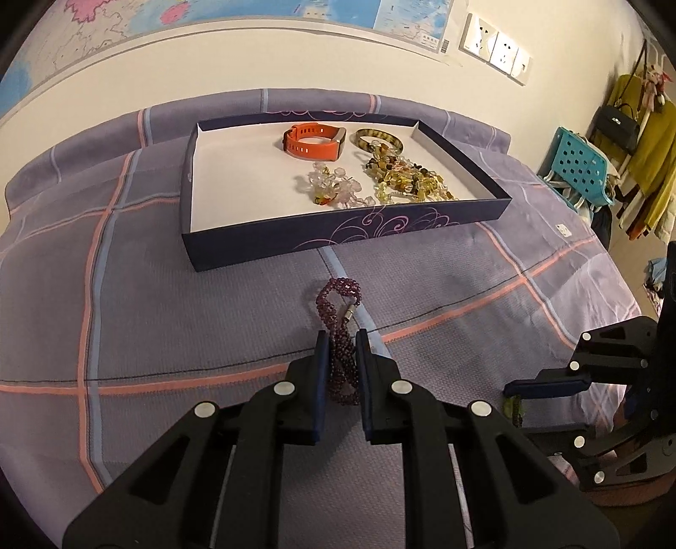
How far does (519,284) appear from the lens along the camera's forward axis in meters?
0.189

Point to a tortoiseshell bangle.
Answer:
(380, 136)

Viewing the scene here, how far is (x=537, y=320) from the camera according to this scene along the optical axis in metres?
0.166

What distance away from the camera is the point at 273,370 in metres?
0.115

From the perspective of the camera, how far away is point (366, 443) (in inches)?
3.95

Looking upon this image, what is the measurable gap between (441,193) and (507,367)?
0.173 m

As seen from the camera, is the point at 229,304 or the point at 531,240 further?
the point at 531,240

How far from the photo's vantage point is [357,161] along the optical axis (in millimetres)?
252

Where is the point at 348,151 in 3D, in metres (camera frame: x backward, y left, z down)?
(-0.261, -0.009, -0.131)

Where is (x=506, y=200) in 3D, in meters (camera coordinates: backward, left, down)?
(-0.220, -0.171, -0.074)

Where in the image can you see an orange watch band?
(315,142)

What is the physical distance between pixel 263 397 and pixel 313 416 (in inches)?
0.67

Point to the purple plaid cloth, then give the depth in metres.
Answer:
(148, 321), 0.113 metres

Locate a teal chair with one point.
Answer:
[579,169]

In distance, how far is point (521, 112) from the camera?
0.455m

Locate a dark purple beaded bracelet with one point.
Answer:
(340, 304)

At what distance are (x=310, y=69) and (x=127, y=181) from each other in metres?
0.276

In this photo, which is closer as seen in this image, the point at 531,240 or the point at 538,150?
the point at 531,240

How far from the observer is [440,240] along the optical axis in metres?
0.200

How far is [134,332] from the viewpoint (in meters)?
0.107

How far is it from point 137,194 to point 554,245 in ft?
1.506

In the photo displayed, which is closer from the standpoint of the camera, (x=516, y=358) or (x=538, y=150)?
(x=516, y=358)

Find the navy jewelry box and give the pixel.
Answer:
[338,241]
